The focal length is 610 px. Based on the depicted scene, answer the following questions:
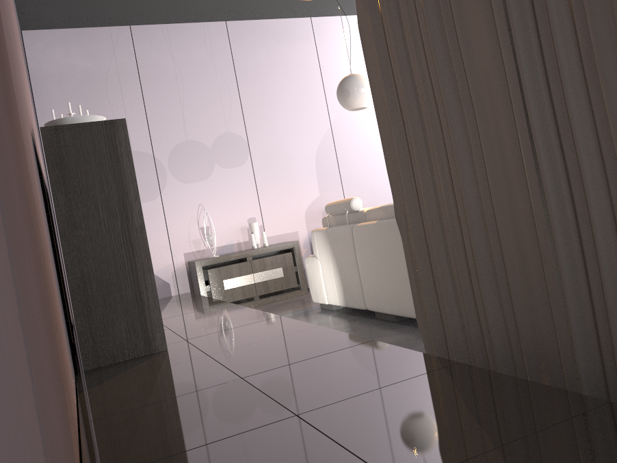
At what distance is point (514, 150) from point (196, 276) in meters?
4.60

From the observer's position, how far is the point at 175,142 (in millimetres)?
6183

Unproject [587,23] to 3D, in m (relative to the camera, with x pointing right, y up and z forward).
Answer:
(0.60, 0.45, 1.28)

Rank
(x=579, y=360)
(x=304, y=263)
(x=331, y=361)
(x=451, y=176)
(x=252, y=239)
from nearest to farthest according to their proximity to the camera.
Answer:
(x=579, y=360)
(x=451, y=176)
(x=331, y=361)
(x=252, y=239)
(x=304, y=263)

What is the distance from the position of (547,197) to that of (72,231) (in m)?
2.01

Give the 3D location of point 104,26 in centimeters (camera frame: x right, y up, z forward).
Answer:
(-202, 203, 596)

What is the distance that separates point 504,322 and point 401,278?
1.90 meters

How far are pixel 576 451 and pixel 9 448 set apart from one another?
3.11 feet

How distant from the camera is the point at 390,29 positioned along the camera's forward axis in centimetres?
197

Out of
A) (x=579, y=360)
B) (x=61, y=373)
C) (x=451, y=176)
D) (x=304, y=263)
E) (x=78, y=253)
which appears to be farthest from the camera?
(x=304, y=263)

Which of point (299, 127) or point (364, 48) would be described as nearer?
point (364, 48)

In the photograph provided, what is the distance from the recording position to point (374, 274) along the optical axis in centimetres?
398

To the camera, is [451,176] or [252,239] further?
[252,239]

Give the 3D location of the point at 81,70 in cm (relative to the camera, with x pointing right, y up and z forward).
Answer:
(-221, 157, 588)

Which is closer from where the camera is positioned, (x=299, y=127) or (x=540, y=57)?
(x=540, y=57)

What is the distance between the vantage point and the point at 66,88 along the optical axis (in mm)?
5825

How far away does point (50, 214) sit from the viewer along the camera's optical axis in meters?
4.05

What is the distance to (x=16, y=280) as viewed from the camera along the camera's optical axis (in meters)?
0.68

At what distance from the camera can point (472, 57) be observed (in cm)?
164

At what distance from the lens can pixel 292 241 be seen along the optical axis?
21.7 ft

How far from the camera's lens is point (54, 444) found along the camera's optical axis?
0.81 m

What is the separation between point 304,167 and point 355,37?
170 centimetres

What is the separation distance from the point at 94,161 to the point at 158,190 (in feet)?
11.3
